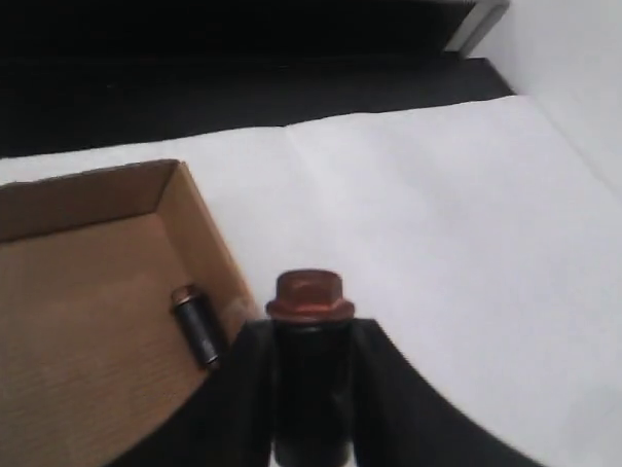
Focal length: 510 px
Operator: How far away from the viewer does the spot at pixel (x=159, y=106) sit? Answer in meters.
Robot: roughly 0.331 meters
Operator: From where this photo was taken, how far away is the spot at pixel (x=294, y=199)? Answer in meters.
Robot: roughly 0.336 meters
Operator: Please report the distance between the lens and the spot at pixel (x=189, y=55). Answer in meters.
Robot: roughly 0.374 meters
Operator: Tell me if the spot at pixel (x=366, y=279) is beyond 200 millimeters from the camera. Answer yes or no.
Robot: yes
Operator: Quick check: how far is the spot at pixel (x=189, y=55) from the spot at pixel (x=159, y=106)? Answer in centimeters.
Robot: roughly 6.6 centimeters
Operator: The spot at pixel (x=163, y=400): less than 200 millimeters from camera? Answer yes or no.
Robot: no
